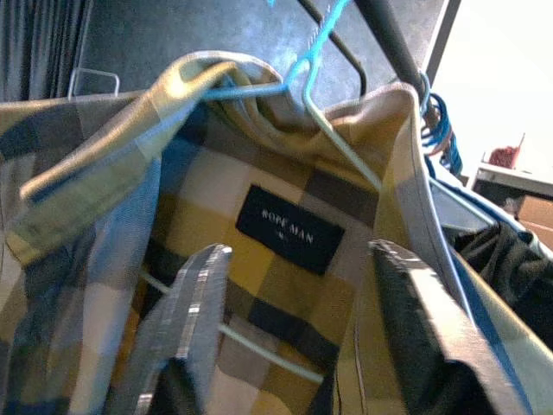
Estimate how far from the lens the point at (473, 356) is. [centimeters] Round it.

Somewhere near 6 centimeters.

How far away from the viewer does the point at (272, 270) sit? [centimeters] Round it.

The point at (272, 270) sits about 20 centimeters away.

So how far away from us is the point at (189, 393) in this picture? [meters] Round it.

Roughly 0.07 meters.

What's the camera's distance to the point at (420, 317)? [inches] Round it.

About 3 inches from the camera.

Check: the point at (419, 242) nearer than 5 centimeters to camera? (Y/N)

N.

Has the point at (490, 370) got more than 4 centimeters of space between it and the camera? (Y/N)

Y.

